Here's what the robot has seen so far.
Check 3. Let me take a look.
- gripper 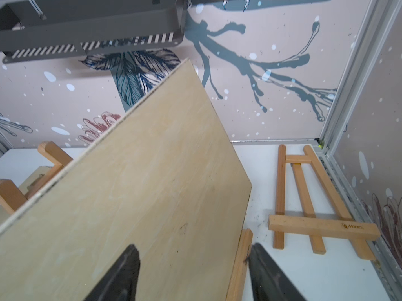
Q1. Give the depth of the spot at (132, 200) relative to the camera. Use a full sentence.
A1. The z-distance from the camera to the spot at (132, 200) is 7.6 inches.

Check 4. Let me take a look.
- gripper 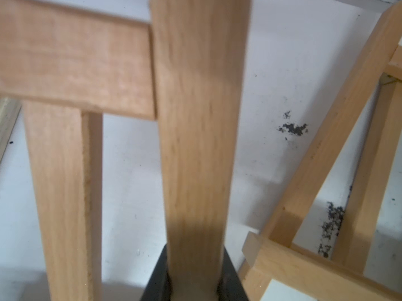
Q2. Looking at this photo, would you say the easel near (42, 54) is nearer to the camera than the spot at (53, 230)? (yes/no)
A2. Yes.

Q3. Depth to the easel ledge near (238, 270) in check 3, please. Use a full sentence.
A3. The camera is separated from the easel ledge near (238, 270) in check 3 by 13.1 inches.

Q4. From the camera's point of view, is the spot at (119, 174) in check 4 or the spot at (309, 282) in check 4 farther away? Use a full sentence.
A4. Measured from the camera, the farther of the spot at (309, 282) in check 4 and the spot at (119, 174) in check 4 is the spot at (119, 174) in check 4.

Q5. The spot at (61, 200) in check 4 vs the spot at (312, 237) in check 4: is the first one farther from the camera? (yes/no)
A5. No.

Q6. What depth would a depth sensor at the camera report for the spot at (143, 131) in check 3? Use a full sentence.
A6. Seen from the camera, the spot at (143, 131) in check 3 lies at a depth of 8.5 inches.

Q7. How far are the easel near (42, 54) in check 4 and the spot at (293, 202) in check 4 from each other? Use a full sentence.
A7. From the easel near (42, 54) in check 4 to the spot at (293, 202) in check 4 it is 6.7 inches.

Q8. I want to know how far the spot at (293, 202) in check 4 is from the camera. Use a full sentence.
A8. The distance from the camera to the spot at (293, 202) in check 4 is 6.2 inches.

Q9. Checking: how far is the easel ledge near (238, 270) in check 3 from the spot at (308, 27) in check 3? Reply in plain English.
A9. Straight-line distance, the easel ledge near (238, 270) in check 3 to the spot at (308, 27) in check 3: 20.1 inches.

